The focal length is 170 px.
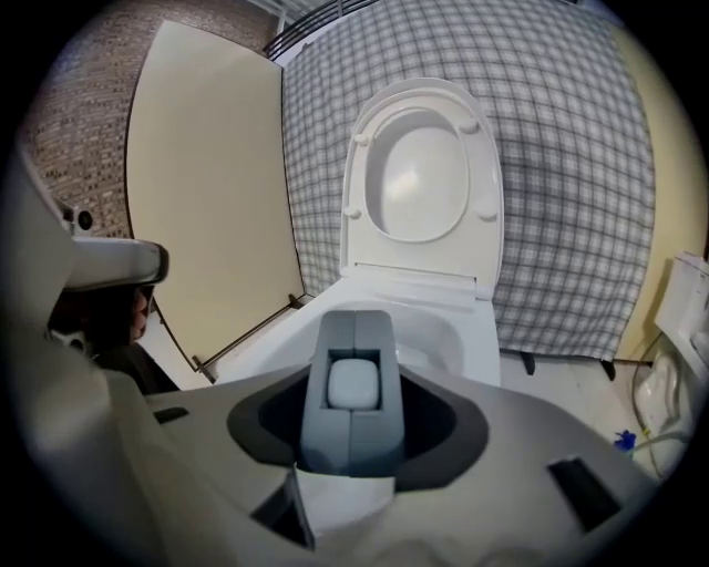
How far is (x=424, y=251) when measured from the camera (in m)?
0.34

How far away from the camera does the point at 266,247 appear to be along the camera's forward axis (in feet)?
3.06

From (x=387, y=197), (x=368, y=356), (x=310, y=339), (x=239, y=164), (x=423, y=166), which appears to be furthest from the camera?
(x=239, y=164)

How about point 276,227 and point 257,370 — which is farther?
point 276,227

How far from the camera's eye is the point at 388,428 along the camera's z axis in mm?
59

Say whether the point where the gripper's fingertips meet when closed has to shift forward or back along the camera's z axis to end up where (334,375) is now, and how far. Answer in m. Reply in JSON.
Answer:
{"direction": "back", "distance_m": 0.032}

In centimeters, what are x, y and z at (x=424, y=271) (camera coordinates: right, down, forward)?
(15.4, -1.9, 36.1)

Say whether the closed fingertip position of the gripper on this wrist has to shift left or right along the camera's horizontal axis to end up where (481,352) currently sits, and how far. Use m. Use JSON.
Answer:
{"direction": "right", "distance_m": 0.185}

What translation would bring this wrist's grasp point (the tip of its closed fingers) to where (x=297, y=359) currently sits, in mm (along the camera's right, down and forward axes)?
(-92, 79, 148)

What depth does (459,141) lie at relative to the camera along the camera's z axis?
27.3 cm

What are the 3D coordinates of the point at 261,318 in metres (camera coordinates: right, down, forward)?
(-0.598, 0.241, 0.957)

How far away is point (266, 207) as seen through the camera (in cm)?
88.3

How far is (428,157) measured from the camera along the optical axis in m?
0.33

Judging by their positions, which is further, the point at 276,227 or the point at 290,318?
the point at 276,227

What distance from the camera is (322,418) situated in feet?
0.20

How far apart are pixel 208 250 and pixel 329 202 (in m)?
0.65

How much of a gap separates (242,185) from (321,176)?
444 millimetres

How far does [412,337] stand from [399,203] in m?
0.32

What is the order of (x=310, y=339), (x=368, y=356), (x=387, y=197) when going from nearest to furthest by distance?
(x=368, y=356) → (x=310, y=339) → (x=387, y=197)

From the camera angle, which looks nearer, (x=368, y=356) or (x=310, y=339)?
(x=368, y=356)

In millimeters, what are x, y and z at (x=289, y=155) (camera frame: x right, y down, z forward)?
(-418, -778, 857)

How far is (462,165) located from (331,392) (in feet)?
1.45

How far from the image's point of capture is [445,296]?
309mm

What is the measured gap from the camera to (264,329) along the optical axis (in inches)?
36.22

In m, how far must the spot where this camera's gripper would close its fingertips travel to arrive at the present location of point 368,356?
0.03

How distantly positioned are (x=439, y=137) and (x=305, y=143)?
0.79m

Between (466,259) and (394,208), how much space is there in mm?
213
